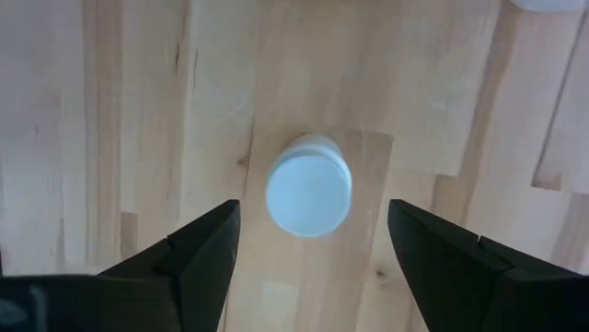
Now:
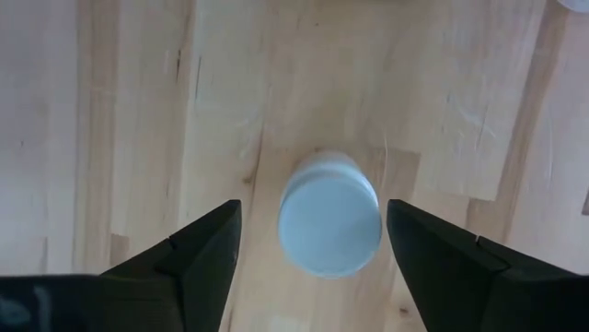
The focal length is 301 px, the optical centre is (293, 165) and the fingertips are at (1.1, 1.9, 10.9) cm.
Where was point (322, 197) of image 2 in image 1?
[302, 172]
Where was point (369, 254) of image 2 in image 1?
[341, 216]
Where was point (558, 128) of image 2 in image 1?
[512, 112]
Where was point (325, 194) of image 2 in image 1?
[305, 169]
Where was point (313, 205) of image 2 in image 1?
[295, 178]
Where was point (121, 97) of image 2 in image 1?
[126, 88]
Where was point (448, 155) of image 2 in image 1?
[417, 137]
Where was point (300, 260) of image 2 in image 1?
[285, 224]
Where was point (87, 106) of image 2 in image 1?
[94, 97]
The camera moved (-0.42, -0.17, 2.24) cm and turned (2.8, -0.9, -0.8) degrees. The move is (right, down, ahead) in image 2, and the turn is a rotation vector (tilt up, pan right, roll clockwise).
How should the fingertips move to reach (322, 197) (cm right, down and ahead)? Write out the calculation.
In image 1: (302, 172)
Lens distortion: small
With the camera's turn undone = (302, 172) rotated by (-2.8, 0.9, 0.8) degrees = (307, 187)
Parallax in x = 307 − 322 = -15 px
Pixels from centre = 307 − 293 = 14 px
Depth = (focal length × move right − pixels from centre × move ahead) ÷ parallax = (301 × (-0.42) − 14 × 2.24) ÷ (-15) = (-126.42 − 31.36) ÷ (-15) = -157.78 ÷ (-15) = 10.5 cm
Right of the camera = (x − centre x) × depth ÷ focal length = (322 − 293) × 10.5 ÷ 301 = 1.0 cm
Down from the camera = (y − centre y) × depth ÷ focal length = (197 − 165) × 10.5 ÷ 301 = 1.1 cm
From the fingertips = (right, down, depth) − fingertips = (1.0, 1.1, 10.5) − (1.1, 1.9, 10.9) = (-0.1, -0.8, -0.4) cm
Between the fingers? yes
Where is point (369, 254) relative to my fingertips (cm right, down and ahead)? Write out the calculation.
In image 1: (341, 216)
Lens distortion: small
With the camera's turn undone = (341, 216) rotated by (-2.8, 0.9, 0.8) degrees = (346, 232)
Parallax in x = 346 − 369 = -23 px
Pixels from centre = 346 − 293 = 53 px
Depth = (focal length × move right − pixels from centre × move ahead) ÷ parallax = (301 × (-0.42) − 53 × 2.24) ÷ (-23) = (-126.42 − 118.72) ÷ (-23) = -245.14 ÷ (-23) = 10.7 cm
Right of the camera = (x − centre x) × depth ÷ focal length = (369 − 293) × 10.7 ÷ 301 = 2.7 cm
Down from the camera = (y − centre y) × depth ÷ focal length = (254 − 165) × 10.7 ÷ 301 = 3.2 cm
From the fingertips = (right, down, depth) − fingertips = (2.7, 3.2, 10.7) − (1.1, 1.9, 10.9) = (1.6, 1.3, -0.2) cm
Between the fingers? maybe
